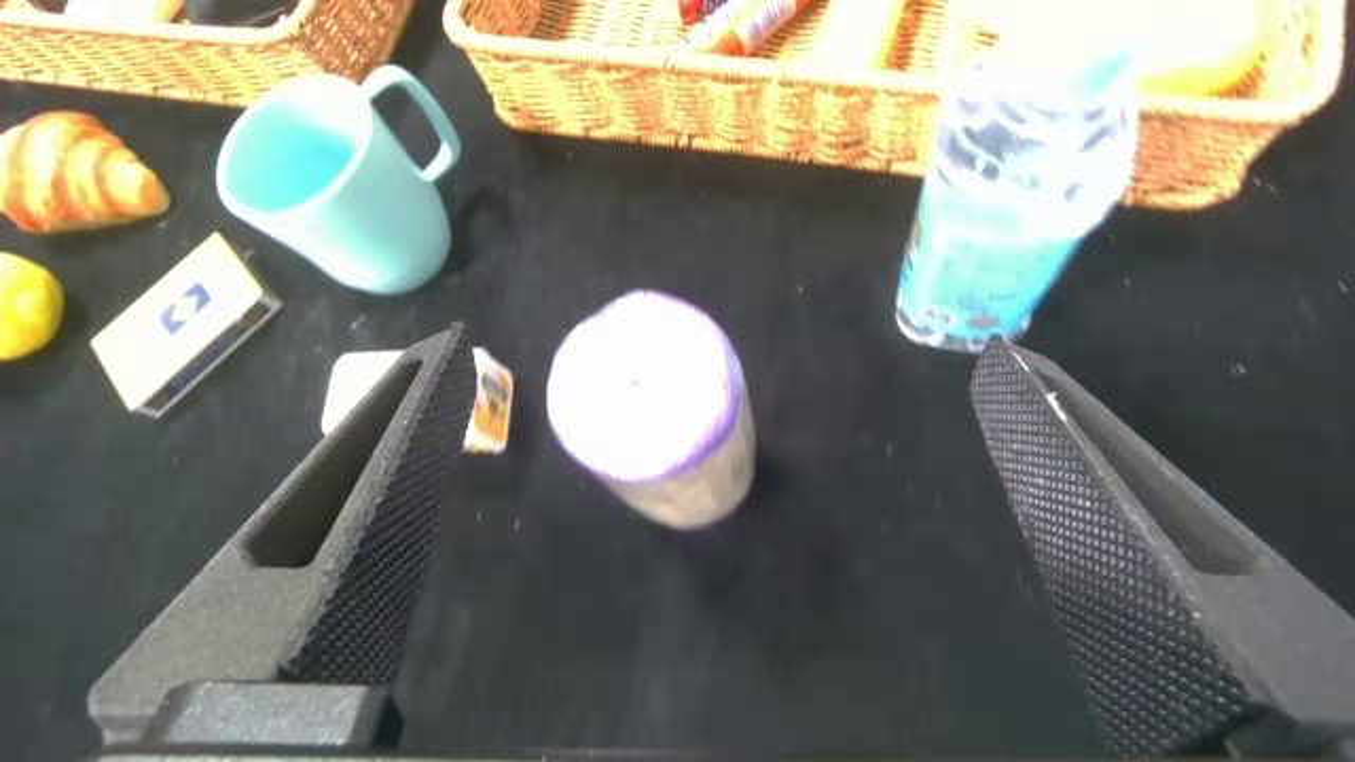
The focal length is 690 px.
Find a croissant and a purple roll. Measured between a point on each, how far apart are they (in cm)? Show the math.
Croissant: pixel (77, 183), depth ≈ 43.1 cm
Purple roll: pixel (646, 394), depth ≈ 22.0 cm
Gap across the image ≈ 39.2 cm
Depth gap = 43.1 − 22.0 = 21.1 cm
Straight-line distance = √(gap across the image² + depth gap²) = √(39.2² + 21.1²) = 44.5 cm
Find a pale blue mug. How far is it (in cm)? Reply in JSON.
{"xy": [369, 229], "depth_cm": 33.6}
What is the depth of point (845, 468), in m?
0.315
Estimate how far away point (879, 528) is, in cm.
30.4
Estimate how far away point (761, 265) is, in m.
0.357
